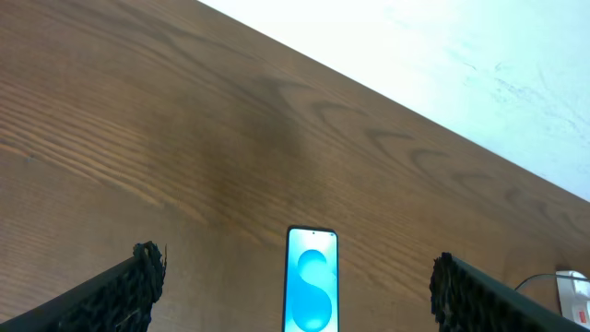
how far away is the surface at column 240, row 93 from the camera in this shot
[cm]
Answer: Maybe 47.8 centimeters.
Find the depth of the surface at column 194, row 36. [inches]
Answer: About 19.2 inches from the camera.
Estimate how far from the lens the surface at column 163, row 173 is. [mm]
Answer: Looks like 391 millimeters.
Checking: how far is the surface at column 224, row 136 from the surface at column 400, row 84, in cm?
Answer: It's about 34.2 centimeters.
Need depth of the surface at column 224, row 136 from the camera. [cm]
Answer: The camera is 44.1 centimeters from the surface at column 224, row 136.
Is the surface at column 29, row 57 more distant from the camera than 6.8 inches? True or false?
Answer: true
